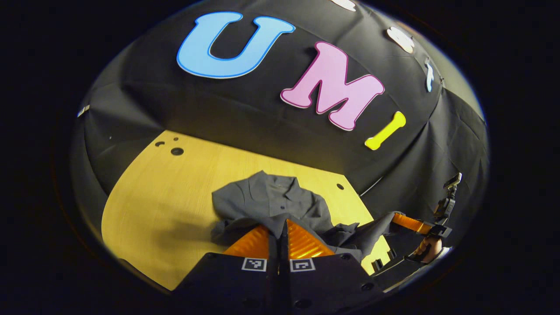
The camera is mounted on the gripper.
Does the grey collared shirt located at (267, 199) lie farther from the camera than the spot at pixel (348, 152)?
nope
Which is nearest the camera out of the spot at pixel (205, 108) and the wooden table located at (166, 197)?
wooden table located at (166, 197)
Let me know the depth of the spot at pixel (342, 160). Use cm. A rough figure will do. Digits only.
72
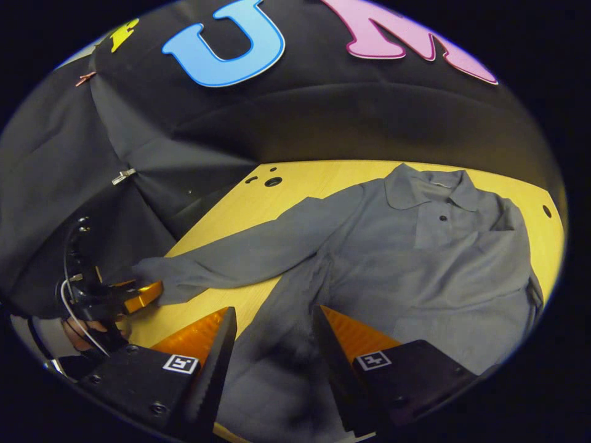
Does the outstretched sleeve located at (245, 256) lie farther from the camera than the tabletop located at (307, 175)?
nope
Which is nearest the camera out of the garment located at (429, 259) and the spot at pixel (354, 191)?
garment located at (429, 259)
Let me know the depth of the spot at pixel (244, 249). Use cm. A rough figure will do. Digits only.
37
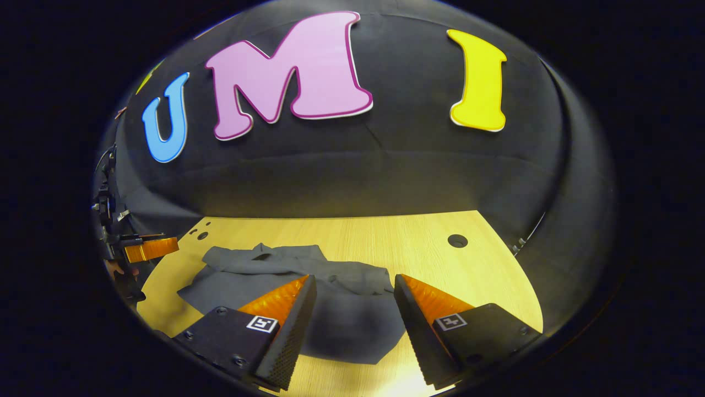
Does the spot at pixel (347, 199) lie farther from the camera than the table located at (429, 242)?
yep
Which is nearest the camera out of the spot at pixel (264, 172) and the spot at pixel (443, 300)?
spot at pixel (443, 300)
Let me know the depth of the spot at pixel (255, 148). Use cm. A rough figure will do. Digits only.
34
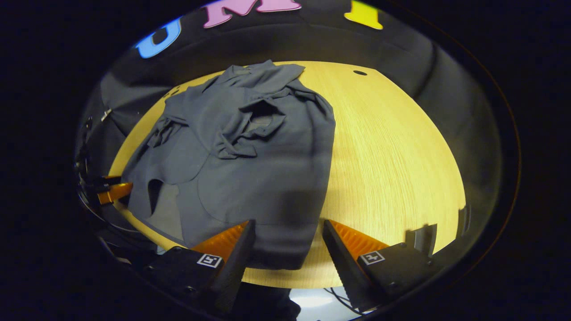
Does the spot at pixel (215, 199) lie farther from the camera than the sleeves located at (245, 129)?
nope
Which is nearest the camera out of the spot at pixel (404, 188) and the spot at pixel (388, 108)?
spot at pixel (404, 188)
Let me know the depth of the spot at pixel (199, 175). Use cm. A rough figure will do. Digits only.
18
